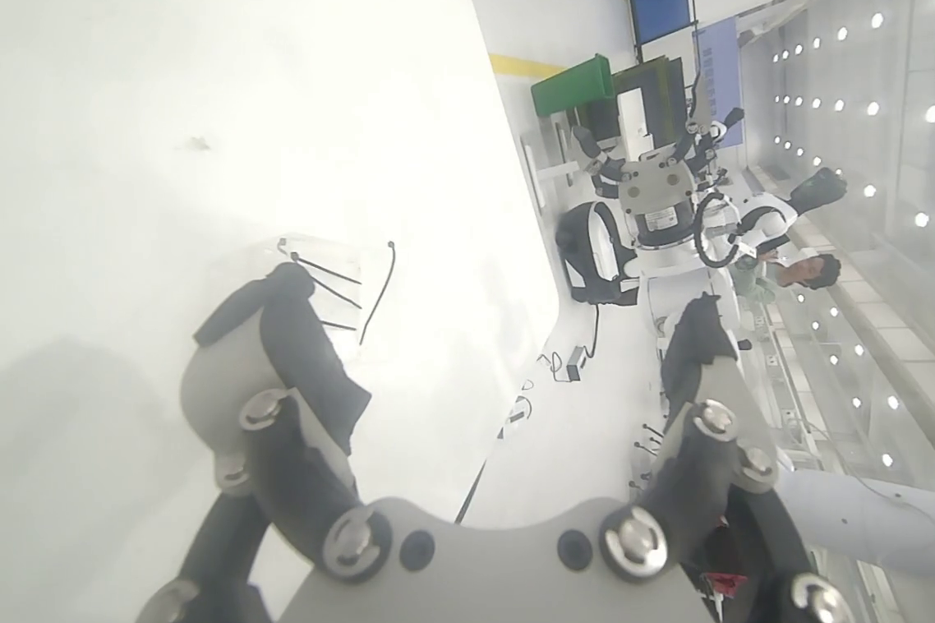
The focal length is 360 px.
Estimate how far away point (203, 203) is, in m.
0.235
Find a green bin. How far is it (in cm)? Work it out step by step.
Pixel: (589, 82)
Endpoints: (532, 96), (610, 74)
Span in the image = √((610 − 532)² + (96 − 74)²) = 81 px
Physical span ≈ 50.9 cm
Distance = focal length × physical span ÷ span in the image = 360 × 50.9 ÷ 81 = 226.2 cm
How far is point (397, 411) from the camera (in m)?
0.353
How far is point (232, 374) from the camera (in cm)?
8.5
